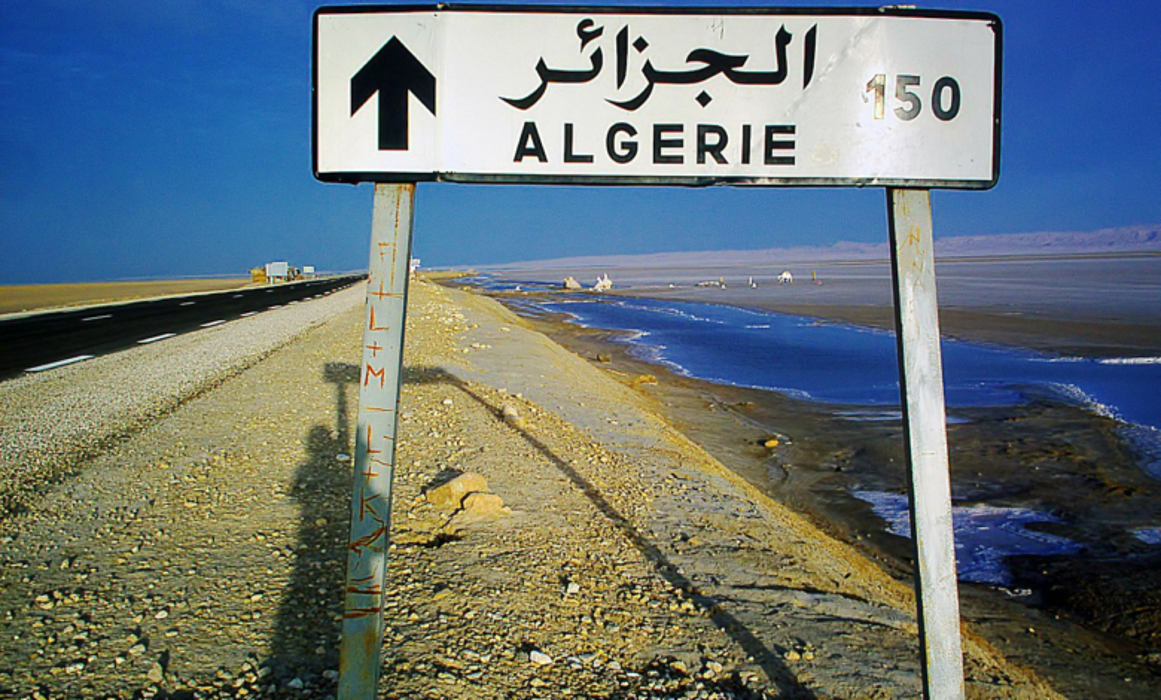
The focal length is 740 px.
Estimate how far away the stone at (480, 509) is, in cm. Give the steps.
Edge pixels: (450, 520), (511, 513)
Physical span ≈ 37.8 cm
Span in pixels = √((511 - 450)² + (520 - 513)²) = 61 px
Distance from the camera = focal length × physical span / span in pixels = 740 × 37.8 / 61 = 458.6 cm
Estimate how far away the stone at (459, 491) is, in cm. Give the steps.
Edge pixels: (429, 503), (484, 477)
Physical span ≈ 38.6 cm
Span in pixels = √((484 - 429)² + (503 - 477)²) = 61 px
Distance from the camera = focal length × physical span / span in pixels = 740 × 38.6 / 61 = 468.3 cm
